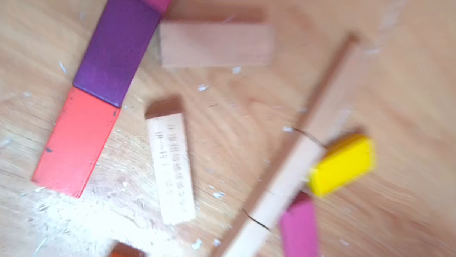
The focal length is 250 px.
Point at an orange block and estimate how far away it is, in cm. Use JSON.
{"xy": [86, 120], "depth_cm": 15.6}
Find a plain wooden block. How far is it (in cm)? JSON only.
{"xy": [194, 43], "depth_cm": 16.7}
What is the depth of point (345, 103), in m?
0.224
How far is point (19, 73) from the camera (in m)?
0.153
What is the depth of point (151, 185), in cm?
19.1
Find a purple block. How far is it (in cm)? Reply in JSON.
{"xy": [126, 26], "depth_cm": 15.2}
